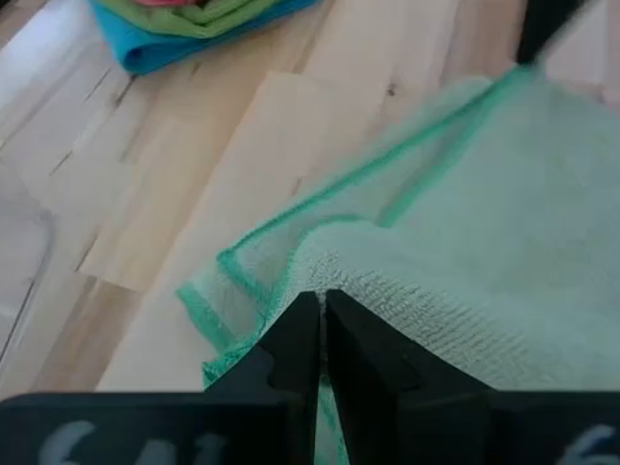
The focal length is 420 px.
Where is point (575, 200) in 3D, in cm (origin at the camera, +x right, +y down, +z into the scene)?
(11.2, -1.3, 18.5)

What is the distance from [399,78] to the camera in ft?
0.775

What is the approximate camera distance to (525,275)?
171 millimetres

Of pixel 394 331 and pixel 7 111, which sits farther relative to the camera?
pixel 7 111

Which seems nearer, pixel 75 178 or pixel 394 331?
pixel 394 331

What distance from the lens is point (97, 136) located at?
9.00 inches

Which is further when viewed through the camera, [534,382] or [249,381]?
[534,382]

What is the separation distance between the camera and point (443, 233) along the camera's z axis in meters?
0.181

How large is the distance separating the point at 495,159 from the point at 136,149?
18.1 centimetres

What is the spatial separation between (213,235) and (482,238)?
11.7cm

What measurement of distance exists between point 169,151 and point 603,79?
229 mm

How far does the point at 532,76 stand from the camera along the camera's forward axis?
0.220 meters

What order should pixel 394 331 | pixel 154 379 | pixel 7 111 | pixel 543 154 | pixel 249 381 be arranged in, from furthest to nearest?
1. pixel 7 111
2. pixel 543 154
3. pixel 154 379
4. pixel 394 331
5. pixel 249 381

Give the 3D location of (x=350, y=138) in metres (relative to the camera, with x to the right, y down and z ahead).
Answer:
(0.020, -0.048, 0.216)

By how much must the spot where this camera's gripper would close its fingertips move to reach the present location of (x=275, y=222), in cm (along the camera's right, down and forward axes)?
(-1.8, -2.4, 8.1)

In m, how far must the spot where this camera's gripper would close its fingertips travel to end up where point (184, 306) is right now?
0.087

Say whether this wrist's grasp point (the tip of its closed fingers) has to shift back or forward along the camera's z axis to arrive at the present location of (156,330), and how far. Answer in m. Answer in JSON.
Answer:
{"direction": "forward", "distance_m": 0.061}

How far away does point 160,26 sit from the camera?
0.232 meters

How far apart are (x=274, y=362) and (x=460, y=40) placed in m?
0.243

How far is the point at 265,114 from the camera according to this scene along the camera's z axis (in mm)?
229

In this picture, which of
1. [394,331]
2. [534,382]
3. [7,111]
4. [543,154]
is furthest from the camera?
[7,111]

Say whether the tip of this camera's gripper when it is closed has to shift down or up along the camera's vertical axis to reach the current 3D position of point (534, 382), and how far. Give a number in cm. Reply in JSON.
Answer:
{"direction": "down", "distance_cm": 2.8}

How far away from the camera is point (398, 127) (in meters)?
0.217

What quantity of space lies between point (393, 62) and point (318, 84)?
4.5 cm

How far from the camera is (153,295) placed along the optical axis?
17.8 centimetres

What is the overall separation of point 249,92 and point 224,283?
119mm

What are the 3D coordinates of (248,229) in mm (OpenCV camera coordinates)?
(-29, -1, 193)
